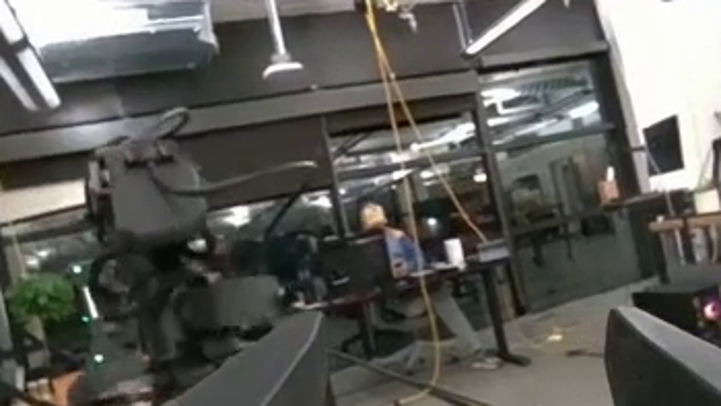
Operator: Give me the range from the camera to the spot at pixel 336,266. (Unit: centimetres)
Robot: 464.2 centimetres
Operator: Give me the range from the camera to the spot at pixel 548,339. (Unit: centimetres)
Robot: 527.1 centimetres
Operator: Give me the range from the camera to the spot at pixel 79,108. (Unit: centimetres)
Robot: 468.4 centimetres
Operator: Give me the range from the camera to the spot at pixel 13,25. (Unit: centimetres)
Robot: 323.6 centimetres
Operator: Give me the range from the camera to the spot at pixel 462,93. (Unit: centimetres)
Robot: 554.9 centimetres
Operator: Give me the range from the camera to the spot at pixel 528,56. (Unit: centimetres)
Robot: 573.0 centimetres
